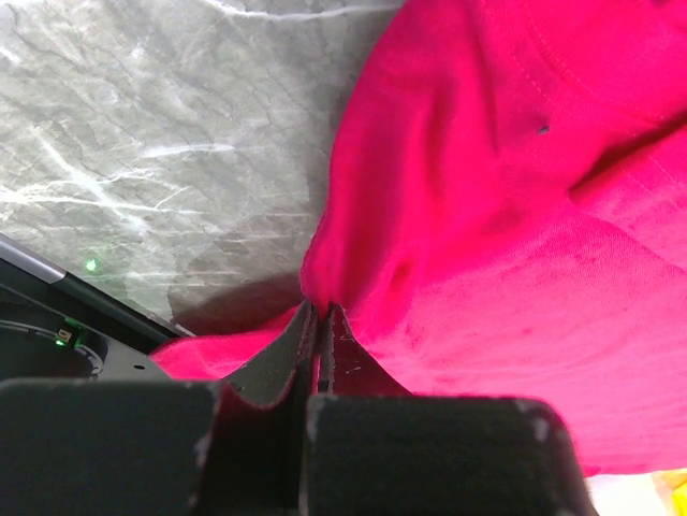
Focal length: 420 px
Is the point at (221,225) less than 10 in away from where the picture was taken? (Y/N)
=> Y
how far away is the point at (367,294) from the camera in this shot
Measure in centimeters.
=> about 15 cm
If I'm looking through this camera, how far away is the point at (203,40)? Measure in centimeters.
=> about 10 cm
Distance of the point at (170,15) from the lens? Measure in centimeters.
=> about 9 cm
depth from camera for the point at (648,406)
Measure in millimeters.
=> about 317 mm
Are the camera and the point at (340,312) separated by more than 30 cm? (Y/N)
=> N
